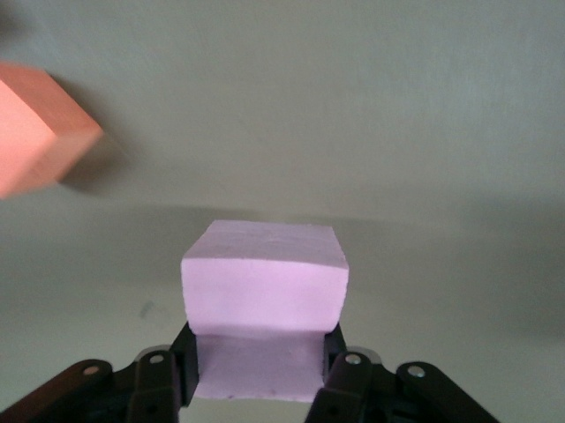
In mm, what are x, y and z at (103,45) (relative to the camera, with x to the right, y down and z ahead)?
(-134, -126, 250)

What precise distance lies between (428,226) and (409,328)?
0.100 m

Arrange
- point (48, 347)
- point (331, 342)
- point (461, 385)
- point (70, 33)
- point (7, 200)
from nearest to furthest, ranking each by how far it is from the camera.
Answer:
point (331, 342), point (70, 33), point (7, 200), point (48, 347), point (461, 385)

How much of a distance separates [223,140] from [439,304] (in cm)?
24.0

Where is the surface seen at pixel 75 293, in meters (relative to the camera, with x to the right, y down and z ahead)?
(-0.186, 0.069, 0.301)

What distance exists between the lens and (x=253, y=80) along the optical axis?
0.259 meters

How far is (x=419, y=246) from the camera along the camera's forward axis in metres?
0.297

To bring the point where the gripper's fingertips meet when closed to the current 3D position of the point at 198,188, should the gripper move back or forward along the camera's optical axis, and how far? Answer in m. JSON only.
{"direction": "forward", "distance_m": 0.115}

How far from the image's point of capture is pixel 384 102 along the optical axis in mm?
265

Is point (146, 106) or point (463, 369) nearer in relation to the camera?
point (146, 106)

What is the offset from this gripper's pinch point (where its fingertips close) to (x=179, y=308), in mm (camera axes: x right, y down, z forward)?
(-85, 22, 144)

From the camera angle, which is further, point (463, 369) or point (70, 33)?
point (463, 369)

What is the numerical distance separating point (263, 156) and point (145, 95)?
3.98 inches

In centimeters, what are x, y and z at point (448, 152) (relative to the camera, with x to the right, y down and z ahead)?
(13.2, -5.1, 27.6)

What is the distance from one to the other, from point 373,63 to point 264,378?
0.230 metres

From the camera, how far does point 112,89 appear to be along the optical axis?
0.847 ft

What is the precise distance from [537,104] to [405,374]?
26.6 cm

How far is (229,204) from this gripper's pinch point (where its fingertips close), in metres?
0.144

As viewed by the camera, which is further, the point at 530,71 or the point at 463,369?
the point at 463,369

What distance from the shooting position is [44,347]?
31.5 cm

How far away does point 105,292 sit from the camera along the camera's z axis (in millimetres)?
302

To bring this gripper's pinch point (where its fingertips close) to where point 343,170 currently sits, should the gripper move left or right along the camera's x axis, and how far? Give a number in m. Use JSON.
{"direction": "right", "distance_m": 0.058}

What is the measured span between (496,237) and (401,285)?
9.2 cm

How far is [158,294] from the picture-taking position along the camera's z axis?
30.4cm

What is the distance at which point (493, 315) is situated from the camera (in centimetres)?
31.6

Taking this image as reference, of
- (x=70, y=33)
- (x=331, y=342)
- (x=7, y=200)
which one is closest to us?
(x=331, y=342)

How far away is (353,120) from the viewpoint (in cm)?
26.8
